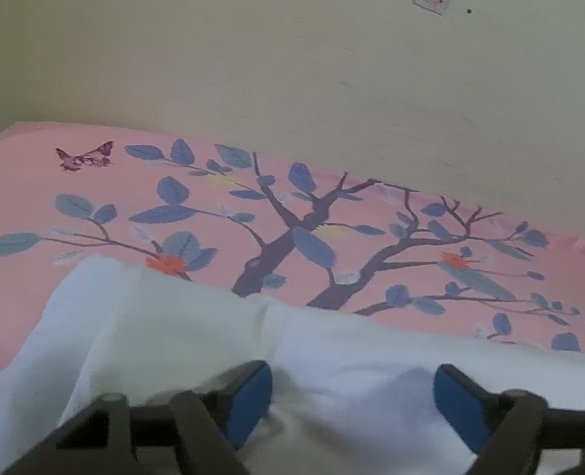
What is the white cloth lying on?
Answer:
The pink patterned fabric
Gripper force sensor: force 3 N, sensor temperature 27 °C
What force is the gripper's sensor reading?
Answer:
3 N
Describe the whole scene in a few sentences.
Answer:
A white cloth lies bunched up in the foreground, with two dark gripper fingers with blue pads reaching in at the bottom. Behind it is a pink printed fabric with branches, blue-grey leaves, orange flowers and a butterfly. A plain pale surface fills the top of the view.
What distance separates the spot at pixel [126, 236] from the camera? I need it in centimeters. A rough figure will do. Return JSON.
Answer:
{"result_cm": 26}
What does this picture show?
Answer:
It shows a gripper at a white piece of cloth lying on a pink fabric printed with leafy branches.
